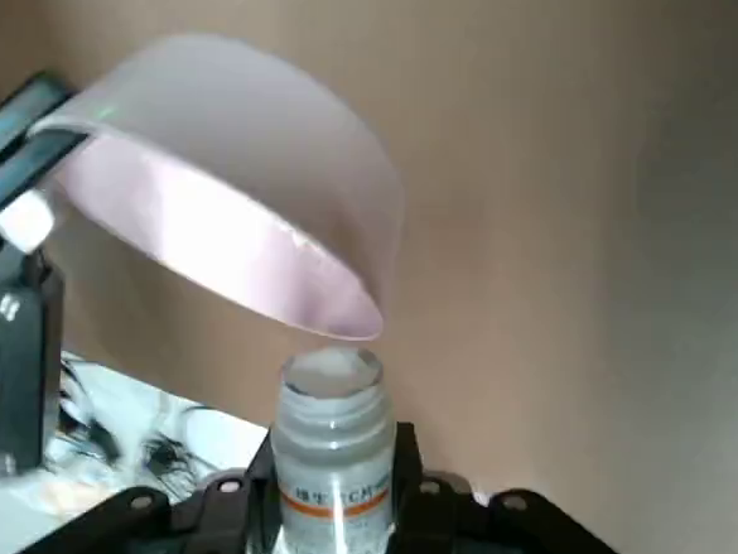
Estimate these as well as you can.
Give the depth of the vitamin bottle at pixel (332,463) relative to the camera.
1) 0.402 m 2) 0.217 m 3) 0.063 m 4) 0.117 m

4) 0.117 m

I'd like the distance from the camera to the spot at (676,463).
1) 0.536 m 2) 0.366 m 3) 0.250 m

2) 0.366 m

In terms of distance from the camera, by what margin does the spot at (260,282) exceed the spot at (374,253)?
1) 0.118 m 2) 0.070 m

2) 0.070 m

From where this photo was taken, how far away is the spot at (10,346)?
1) 0.262 m 2) 0.119 m

2) 0.119 m

Which would the camera see as farther away: the spot at (414,39) or the spot at (242,30)?
1) the spot at (414,39) 2) the spot at (242,30)

2) the spot at (242,30)

Distance, the vitamin bottle at pixel (332,463) to the spot at (676,463)?
1) 0.361 m 2) 0.557 m

1) 0.361 m

